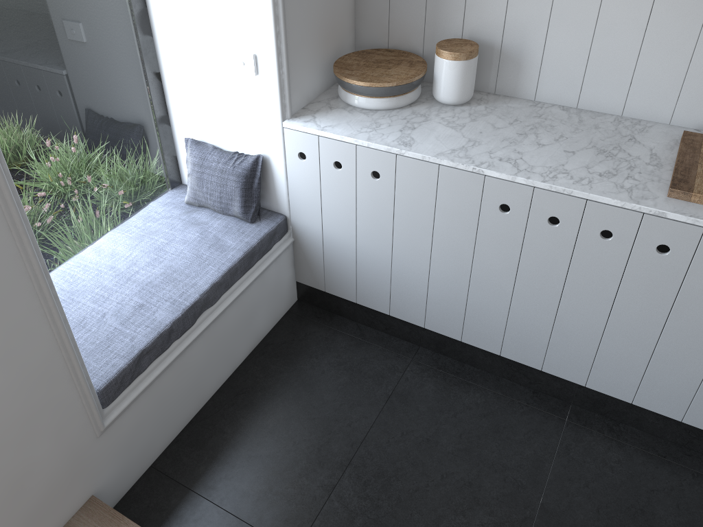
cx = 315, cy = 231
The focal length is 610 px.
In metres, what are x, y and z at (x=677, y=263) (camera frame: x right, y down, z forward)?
(1.04, 0.09, 1.74)

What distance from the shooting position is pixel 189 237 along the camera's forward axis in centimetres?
237

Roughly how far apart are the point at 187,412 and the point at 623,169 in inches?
66.5

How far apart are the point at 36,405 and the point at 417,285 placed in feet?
4.46

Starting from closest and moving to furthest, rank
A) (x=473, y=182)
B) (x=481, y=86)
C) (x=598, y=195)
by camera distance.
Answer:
(x=598, y=195) → (x=473, y=182) → (x=481, y=86)

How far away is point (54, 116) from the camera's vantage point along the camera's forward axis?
2.08 m

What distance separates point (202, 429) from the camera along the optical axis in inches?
87.4

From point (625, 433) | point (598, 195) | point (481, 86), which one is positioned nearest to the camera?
point (598, 195)

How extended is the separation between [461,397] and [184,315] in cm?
108

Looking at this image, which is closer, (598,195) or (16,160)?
(598,195)

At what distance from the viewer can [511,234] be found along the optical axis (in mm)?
1979

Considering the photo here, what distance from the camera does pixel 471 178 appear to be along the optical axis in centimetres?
195

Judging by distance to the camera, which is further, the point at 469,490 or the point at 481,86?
the point at 481,86

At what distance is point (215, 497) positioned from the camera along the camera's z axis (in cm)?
200

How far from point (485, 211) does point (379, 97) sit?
60 centimetres

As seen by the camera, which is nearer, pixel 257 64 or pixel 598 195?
pixel 598 195

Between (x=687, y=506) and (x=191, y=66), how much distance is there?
2.27 m

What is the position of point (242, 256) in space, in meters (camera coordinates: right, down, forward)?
(-0.28, 0.10, 2.28)

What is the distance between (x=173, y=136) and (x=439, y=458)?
65.5 inches

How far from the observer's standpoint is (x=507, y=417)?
2205 mm

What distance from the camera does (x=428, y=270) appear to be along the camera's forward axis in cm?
225

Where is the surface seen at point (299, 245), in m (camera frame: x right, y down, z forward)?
(-0.07, 0.06, 2.55)

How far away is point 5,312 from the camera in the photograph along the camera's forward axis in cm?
142
